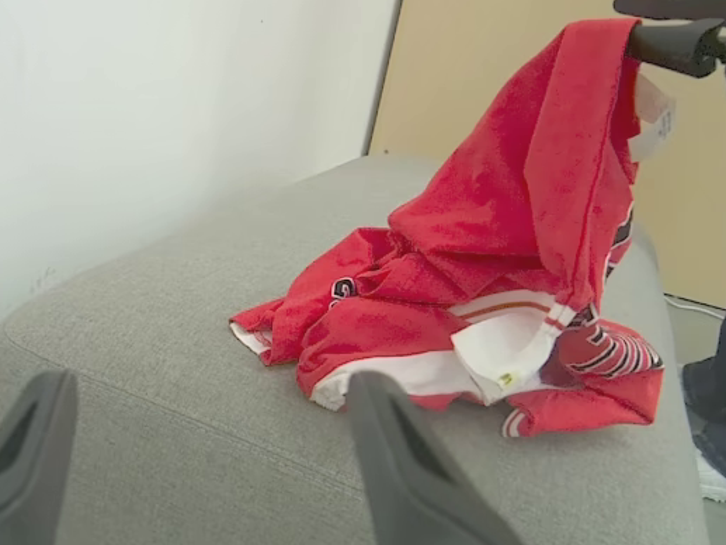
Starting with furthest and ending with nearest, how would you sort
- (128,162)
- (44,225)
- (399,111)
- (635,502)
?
1. (399,111)
2. (128,162)
3. (44,225)
4. (635,502)

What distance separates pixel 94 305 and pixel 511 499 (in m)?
0.332

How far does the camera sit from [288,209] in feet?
2.558

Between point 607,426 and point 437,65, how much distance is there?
1618 mm

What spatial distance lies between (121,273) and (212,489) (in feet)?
0.773

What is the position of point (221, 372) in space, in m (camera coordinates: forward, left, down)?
(0.467, 0.098, 0.070)

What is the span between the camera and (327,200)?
32.87 inches

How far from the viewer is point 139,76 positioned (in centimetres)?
94.6

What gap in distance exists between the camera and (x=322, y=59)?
1608 millimetres

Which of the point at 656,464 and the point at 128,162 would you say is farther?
the point at 128,162

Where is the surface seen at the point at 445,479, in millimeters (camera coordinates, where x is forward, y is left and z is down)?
(86, -10, 25)

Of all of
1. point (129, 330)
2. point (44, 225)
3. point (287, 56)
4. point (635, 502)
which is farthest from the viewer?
point (287, 56)

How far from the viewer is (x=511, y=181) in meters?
0.439

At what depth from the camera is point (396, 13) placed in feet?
6.592

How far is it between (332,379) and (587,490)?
0.164m

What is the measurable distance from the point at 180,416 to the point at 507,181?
255mm

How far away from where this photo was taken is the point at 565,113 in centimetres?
40.5

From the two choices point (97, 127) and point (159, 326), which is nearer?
point (159, 326)

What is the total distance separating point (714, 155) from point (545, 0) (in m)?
0.538

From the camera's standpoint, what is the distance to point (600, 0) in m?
1.763

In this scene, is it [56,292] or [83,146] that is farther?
[83,146]

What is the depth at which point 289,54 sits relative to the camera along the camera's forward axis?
4.640ft

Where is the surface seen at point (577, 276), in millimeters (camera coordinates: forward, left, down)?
(403, -115, 2)
